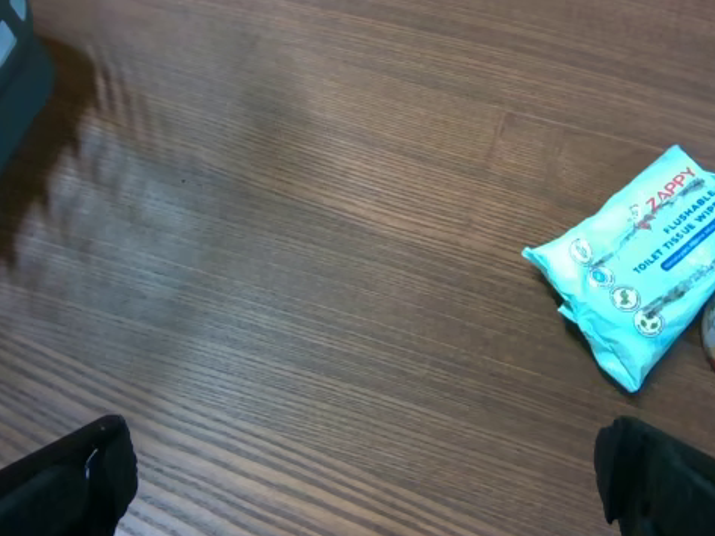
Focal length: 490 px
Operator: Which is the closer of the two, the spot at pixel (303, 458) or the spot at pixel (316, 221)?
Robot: spot at pixel (303, 458)
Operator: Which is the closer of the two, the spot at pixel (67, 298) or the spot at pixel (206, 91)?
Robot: spot at pixel (67, 298)
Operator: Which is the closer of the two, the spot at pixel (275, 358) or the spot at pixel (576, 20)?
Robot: spot at pixel (275, 358)
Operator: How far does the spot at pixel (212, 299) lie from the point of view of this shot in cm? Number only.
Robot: 26.7
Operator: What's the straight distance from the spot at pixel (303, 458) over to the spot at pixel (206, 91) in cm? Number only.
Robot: 22.5
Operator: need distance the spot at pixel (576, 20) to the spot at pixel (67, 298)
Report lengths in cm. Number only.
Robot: 35.9
